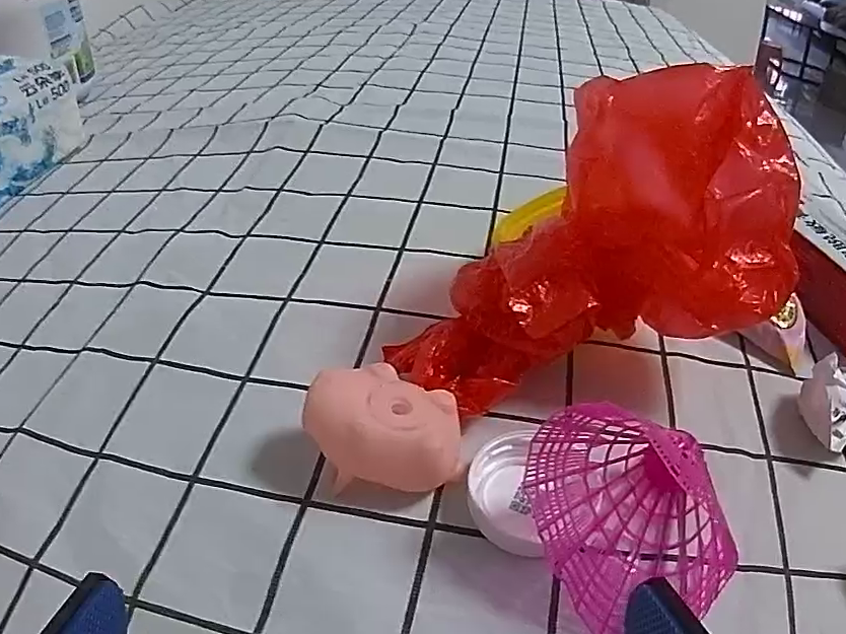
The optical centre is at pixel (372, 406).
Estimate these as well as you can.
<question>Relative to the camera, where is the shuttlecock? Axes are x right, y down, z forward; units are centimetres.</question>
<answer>[7.7, 3.4, 17.5]</answer>
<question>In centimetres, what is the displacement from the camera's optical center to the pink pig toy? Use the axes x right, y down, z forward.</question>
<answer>[0.3, 0.6, 17.5]</answer>
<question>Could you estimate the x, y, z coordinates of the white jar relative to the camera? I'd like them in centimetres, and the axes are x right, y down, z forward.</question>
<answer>[-30.5, -32.6, 38.9]</answer>
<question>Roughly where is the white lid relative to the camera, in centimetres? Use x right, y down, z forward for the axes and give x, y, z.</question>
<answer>[3.9, 2.5, 18.6]</answer>
